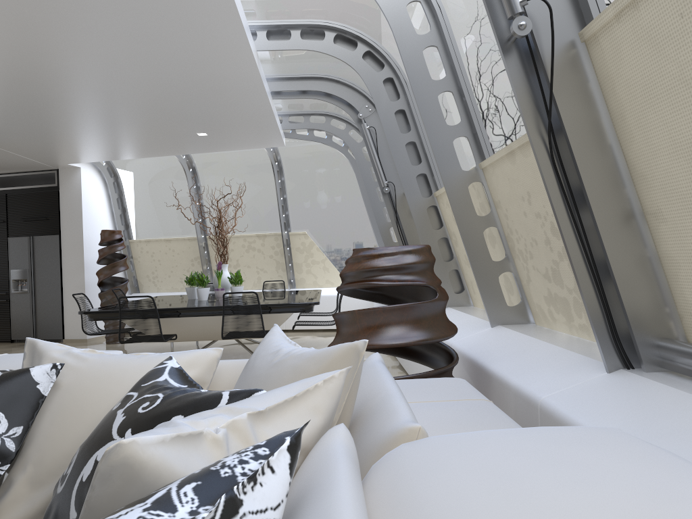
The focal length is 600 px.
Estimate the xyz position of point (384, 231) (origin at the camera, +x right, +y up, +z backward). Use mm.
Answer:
(540, 390, -8325)

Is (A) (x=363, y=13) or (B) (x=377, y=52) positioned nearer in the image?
(A) (x=363, y=13)

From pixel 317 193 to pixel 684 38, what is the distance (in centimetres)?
871

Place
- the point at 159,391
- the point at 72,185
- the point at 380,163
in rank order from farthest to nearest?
the point at 72,185, the point at 380,163, the point at 159,391

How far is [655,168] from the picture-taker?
6.27ft

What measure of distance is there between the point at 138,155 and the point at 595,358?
8.07m

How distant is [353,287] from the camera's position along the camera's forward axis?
2.89 meters

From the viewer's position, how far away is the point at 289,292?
845 centimetres

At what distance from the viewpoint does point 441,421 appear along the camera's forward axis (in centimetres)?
174

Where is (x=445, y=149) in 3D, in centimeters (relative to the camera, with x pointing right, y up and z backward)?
(62, 68, -372)

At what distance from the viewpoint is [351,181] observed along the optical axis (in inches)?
394

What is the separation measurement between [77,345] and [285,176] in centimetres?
432

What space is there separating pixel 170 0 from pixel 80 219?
22.8 feet

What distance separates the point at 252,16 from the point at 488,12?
3331mm

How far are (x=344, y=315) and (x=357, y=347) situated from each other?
1509 millimetres

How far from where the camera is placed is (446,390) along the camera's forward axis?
2.18 m

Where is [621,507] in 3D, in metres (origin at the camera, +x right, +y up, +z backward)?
(0.33, -0.30, -0.72)

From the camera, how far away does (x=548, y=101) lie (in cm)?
218

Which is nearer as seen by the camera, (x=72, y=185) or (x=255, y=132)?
(x=255, y=132)

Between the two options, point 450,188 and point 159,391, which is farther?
point 450,188

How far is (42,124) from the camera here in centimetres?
696

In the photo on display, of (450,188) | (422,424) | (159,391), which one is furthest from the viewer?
(450,188)

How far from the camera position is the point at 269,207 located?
10415mm
